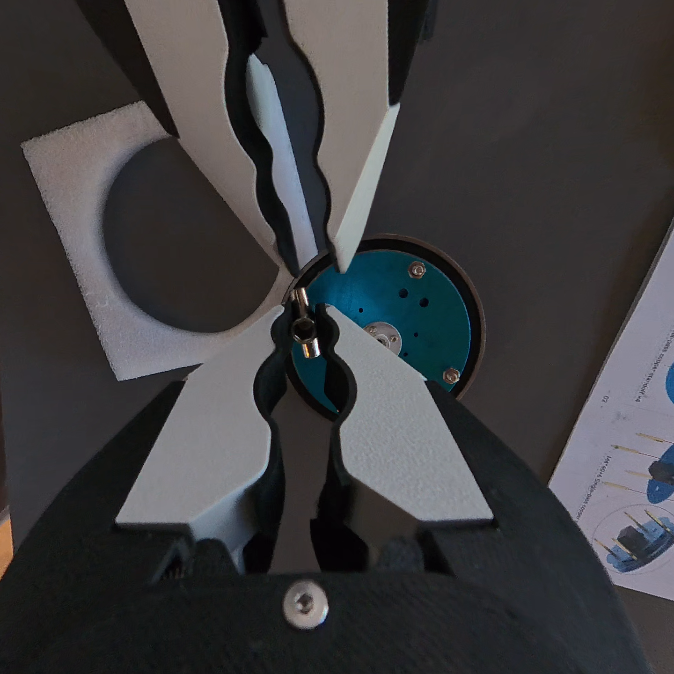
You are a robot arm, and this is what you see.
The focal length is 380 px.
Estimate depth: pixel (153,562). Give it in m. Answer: Somewhere near 0.056 m.
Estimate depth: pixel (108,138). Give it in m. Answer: Somewhere near 0.164 m.
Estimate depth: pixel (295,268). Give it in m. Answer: Somewhere near 0.152 m.
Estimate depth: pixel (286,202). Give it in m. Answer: Somewhere near 0.178 m.
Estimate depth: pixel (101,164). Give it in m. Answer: Somewhere near 0.167 m.
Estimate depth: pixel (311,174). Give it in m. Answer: Somewhere near 0.181 m.
